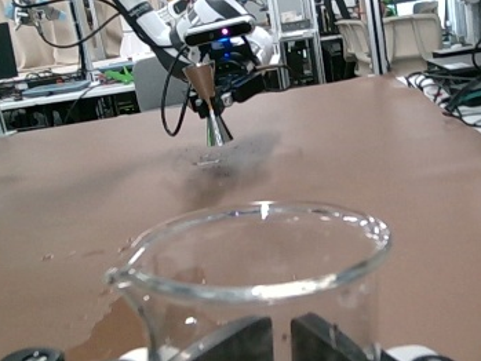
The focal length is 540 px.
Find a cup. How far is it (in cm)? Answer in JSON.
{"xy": [252, 296], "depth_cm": 9.6}
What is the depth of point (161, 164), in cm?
96.3
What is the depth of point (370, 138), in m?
0.916
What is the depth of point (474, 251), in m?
0.476
